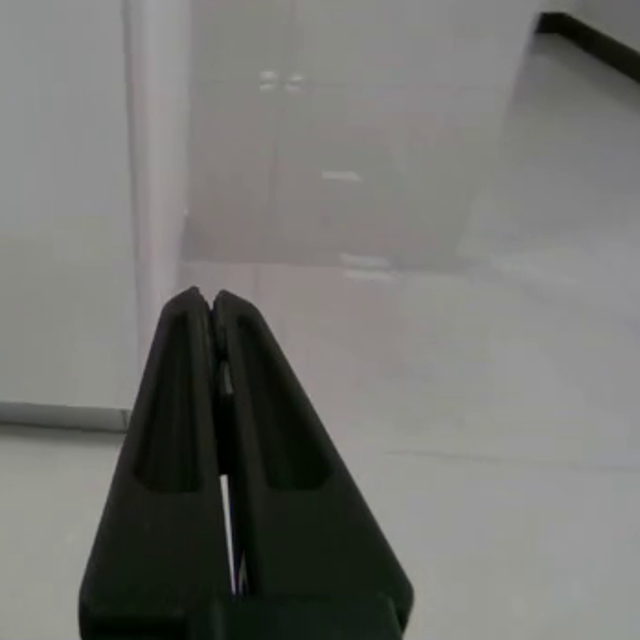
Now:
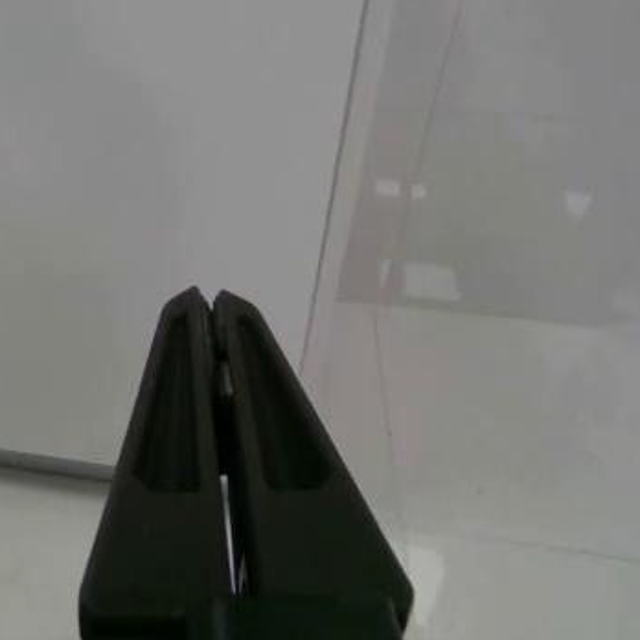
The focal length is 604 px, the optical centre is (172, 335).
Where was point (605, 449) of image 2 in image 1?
[447, 372]
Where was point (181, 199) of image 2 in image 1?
[9, 144]
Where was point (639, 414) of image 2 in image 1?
[478, 342]
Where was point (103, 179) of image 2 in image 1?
out of view
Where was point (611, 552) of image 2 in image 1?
[443, 453]
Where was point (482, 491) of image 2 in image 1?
[337, 412]
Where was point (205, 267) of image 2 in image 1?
[40, 204]
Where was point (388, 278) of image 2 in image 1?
[275, 243]
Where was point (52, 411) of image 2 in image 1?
out of view
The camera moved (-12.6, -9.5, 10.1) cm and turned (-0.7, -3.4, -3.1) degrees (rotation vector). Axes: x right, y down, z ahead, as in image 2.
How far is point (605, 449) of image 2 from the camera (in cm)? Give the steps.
In image 1: (447, 372)
Lens distortion: small
Without the rotation = (447, 372) rotated by (0.7, 3.4, 3.1) degrees = (489, 382)
Parallax in x = 489 − 605 = -116 px
Pixels from centre = 489 − 172 = 317 px
Depth = (focal length × move right − pixels from centre × move ahead) ÷ parallax = (604 × (-12.6) − 317 × 10.1) ÷ (-116) = (-7610.4 − 3201.7) ÷ (-116) = -10812.1 ÷ (-116) = 93.2 cm
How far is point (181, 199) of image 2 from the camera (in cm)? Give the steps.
In image 1: (9, 144)
Lens distortion: small
Without the rotation = (9, 144) rotated by (0.7, 3.4, 3.1) degrees = (57, 131)
Parallax in x = 57 − 181 = -124 px
Pixels from centre = 57 − 172 = -115 px
Depth = (focal length × move right − pixels from centre × move ahead) ÷ parallax = (604 × (-12.6) − (-115) × 10.1) ÷ (-124) = (-7610.4 − (-1161.5)) ÷ (-124) = -6448.9 ÷ (-124) = 52.0 cm
